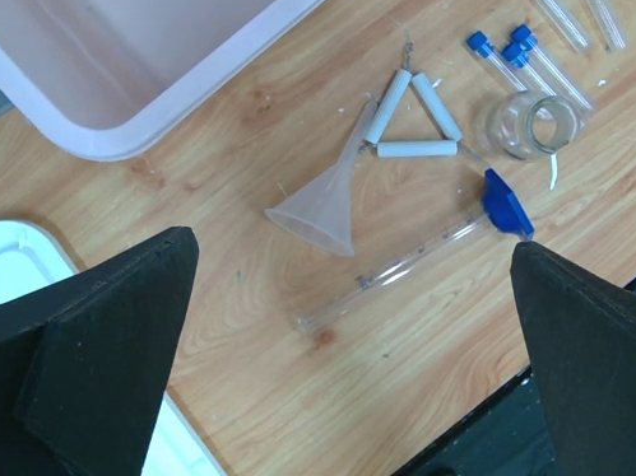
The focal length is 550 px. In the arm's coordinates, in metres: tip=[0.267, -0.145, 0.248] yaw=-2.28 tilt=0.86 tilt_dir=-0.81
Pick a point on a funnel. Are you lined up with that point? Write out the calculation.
Funnel: pixel (311, 214)
Where the gripper would land if lowered vertically: (318, 198)
Gap right in the image ~ -0.005 m
Gap up in the image ~ -0.010 m
Image right, in the arm's axes = (cos(yaw), sin(yaw)) = (cos(-2.28), sin(-2.28)) = (-0.651, -0.759)
Image up, in the arm's axes = (-sin(yaw), cos(yaw)) = (0.759, -0.651)
Move = gap right * image right + gap up * image up = -0.005 * (-0.651, -0.759) + (-0.010) * (0.759, -0.651) = (-0.004, 0.010) m
New position = tip + move = (0.267, -0.145) + (-0.004, 0.010) = (0.263, -0.135) m
Length of the move = sqrt((-0.004)**2 + 0.010**2) = 0.011 m
Lined up (within 0.02 m)? 0.011 < 0.02, so yes
